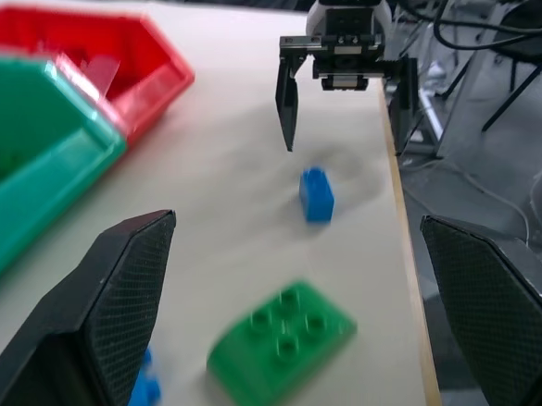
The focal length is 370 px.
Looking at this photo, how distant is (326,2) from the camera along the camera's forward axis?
26.2 centimetres

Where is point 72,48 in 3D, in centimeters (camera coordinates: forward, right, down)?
(34.3, -18.8, -14.7)

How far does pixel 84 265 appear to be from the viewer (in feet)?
0.217

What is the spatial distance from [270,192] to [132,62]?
20.0 centimetres

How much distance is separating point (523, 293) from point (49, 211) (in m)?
0.202

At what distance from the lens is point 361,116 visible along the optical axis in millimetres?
326

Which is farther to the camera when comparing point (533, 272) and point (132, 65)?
point (132, 65)

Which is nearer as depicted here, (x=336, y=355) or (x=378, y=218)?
(x=336, y=355)

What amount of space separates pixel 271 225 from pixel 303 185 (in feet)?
0.121

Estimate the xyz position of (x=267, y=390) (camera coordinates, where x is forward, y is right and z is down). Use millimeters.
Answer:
(134, -1, 70)

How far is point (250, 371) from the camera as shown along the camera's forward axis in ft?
0.460

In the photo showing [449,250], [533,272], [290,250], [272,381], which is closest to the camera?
[533,272]

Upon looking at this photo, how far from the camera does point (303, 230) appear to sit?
0.217 m

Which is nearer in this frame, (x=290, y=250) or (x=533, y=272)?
(x=533, y=272)

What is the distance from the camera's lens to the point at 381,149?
0.938ft

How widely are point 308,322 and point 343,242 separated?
66 millimetres

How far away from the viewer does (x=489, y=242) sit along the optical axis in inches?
2.91

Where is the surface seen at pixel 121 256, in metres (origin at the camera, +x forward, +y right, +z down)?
(0.068, -0.028, 0.010)

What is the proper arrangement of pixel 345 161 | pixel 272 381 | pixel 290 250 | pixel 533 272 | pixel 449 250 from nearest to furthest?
1. pixel 533 272
2. pixel 449 250
3. pixel 272 381
4. pixel 290 250
5. pixel 345 161

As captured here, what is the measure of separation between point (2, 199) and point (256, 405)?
150mm

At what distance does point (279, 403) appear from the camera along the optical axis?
0.454 feet

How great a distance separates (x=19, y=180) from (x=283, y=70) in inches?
7.48

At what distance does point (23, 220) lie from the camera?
177mm
